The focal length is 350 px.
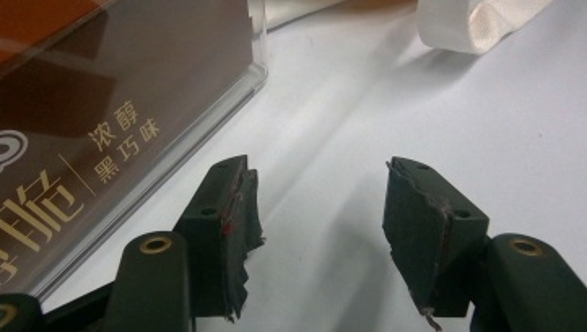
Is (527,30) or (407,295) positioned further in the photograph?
(527,30)

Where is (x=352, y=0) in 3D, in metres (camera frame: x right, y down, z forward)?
(0.031, -0.088, 0.190)

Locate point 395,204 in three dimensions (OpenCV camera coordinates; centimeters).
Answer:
(2.5, 0.9, 8.6)

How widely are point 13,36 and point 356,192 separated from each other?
102mm

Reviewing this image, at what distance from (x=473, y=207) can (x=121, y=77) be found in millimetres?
91

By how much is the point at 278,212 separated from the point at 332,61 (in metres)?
0.081

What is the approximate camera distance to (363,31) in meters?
0.177

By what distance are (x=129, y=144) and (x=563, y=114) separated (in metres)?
0.167

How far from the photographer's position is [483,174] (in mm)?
130

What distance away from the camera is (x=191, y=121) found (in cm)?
12.7

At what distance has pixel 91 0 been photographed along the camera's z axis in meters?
0.080

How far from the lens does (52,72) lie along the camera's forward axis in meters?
0.077

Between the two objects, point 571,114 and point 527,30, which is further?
point 527,30

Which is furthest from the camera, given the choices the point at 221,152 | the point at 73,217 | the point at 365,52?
the point at 365,52

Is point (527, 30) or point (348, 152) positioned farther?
point (527, 30)

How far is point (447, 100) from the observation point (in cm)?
15.1

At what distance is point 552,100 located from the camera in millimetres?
152

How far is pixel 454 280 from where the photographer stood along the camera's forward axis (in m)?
0.071

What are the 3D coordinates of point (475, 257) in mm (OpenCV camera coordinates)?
(36, 18, 69)

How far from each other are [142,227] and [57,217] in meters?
0.027

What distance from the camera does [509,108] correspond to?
0.150 m

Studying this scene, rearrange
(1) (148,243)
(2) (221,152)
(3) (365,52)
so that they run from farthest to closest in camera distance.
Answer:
1. (3) (365,52)
2. (2) (221,152)
3. (1) (148,243)

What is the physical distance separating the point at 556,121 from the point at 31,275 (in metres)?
0.193
